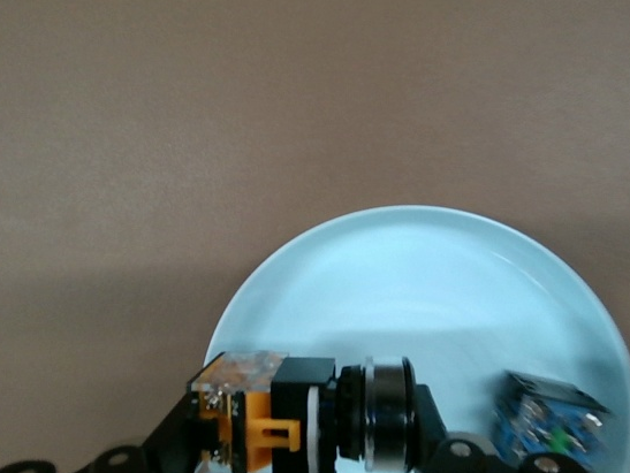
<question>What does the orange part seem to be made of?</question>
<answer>Hard plastic</answer>
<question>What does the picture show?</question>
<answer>A pale plate on a brown surface holds a small boxy item with a blue pattern, with black and orange gripper parts in front.</answer>
<question>Can you tell how far pixel (538, 273) is from the camera?</question>
<answer>The z-distance from the camera to pixel (538, 273) is 18.5 cm.</answer>
<question>Tell me if the plate at pixel (426, 288) is nearer to the camera than 50 cm. True or false?</question>
<answer>true</answer>
<question>Need depth of the spot at pixel (294, 425) from the camera.</question>
<answer>The camera sees the spot at pixel (294, 425) at a depth of 12.6 cm.</answer>
<question>Kindly provide the distance between pixel (586, 206) and the spot at pixel (294, 425).</question>
<answer>Pixel (586, 206) and the spot at pixel (294, 425) sit about 15.6 cm from each other.</answer>
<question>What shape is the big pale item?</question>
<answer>It is round, with its lower part out of view.</answer>
